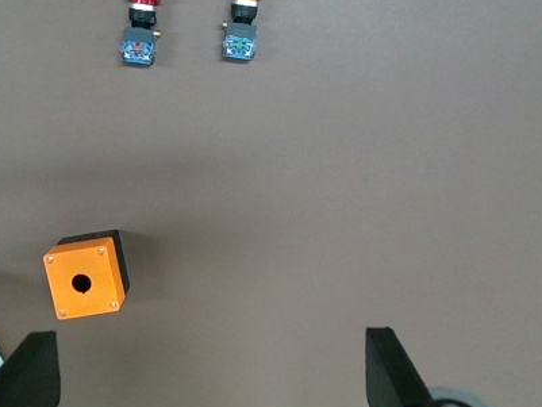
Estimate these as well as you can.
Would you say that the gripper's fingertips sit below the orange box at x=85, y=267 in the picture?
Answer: Yes.
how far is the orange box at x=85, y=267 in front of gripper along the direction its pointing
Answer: Approx. 0.402 metres.
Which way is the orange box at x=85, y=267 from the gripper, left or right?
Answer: Left.
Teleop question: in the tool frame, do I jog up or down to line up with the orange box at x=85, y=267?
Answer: Down.
